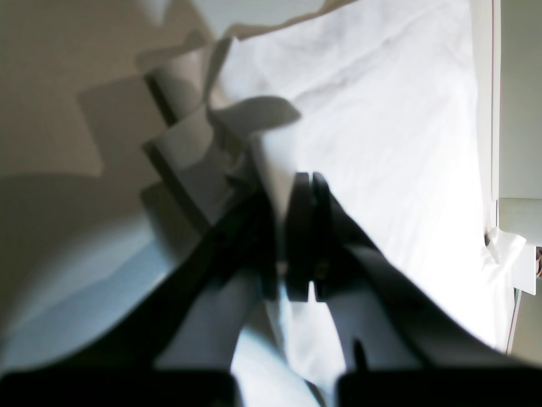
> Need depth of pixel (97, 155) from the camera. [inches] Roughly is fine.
About 4 inches
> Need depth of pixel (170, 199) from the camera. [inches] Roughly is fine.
About 5 inches
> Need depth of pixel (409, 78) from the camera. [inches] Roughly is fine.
About 11 inches
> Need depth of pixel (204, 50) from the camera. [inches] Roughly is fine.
About 5 inches
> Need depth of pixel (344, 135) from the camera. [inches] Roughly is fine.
About 8 inches
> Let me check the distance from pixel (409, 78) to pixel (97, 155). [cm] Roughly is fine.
About 27 centimeters
